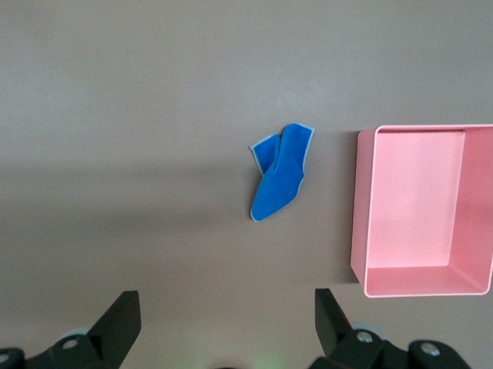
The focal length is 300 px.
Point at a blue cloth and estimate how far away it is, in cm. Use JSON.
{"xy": [281, 173], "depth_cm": 60.2}
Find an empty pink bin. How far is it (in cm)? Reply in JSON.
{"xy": [358, 208], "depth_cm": 59.9}
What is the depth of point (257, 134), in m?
0.602
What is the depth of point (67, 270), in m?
0.653
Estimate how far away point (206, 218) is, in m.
0.634
